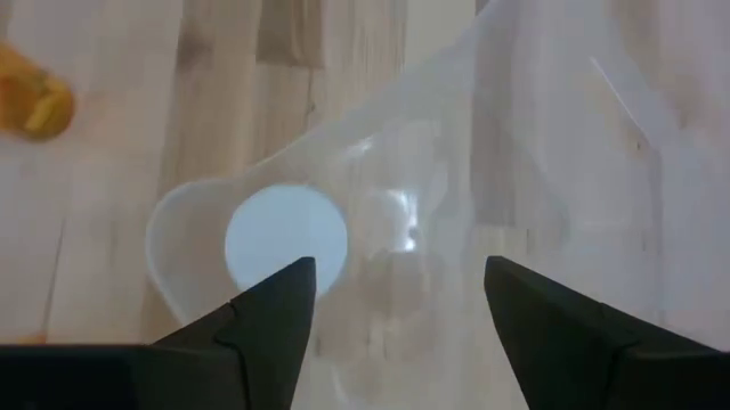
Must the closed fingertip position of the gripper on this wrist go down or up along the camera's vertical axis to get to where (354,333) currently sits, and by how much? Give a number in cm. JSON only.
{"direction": "down", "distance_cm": 5.2}

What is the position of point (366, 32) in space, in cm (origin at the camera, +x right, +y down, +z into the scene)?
(0.0, -10.5, 22.3)

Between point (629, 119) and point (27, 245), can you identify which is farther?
point (629, 119)

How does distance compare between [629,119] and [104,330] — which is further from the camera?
[629,119]

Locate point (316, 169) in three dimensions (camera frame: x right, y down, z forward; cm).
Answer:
(-2.8, -2.1, 21.2)

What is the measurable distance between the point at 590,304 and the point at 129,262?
0.210 m

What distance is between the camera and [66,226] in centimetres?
19.3

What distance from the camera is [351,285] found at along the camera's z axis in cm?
20.8

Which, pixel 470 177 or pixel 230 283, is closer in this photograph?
pixel 230 283

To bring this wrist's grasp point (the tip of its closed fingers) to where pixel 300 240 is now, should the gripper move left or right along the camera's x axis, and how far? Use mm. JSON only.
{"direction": "left", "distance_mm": 35}

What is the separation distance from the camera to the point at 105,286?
7.58 inches

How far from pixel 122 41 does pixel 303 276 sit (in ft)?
0.656

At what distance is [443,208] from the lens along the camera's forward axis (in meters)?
0.218

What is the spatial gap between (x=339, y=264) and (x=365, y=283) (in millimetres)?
75

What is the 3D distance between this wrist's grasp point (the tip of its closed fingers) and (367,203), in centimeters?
10.7

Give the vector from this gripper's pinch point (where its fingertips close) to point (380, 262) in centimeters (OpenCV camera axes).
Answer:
(-0.3, 1.3, 10.2)

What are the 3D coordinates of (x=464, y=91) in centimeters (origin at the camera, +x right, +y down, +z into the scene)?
(6.0, -7.1, 22.7)

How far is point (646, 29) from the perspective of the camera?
0.246 m

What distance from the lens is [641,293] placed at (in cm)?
22.8

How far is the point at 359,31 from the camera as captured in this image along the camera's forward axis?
8.77 inches

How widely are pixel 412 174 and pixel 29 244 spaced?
207mm

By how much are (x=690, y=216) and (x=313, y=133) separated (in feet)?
0.806

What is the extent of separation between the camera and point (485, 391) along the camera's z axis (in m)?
0.211

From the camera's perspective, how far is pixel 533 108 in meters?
0.231

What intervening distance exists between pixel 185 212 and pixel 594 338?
19.6cm
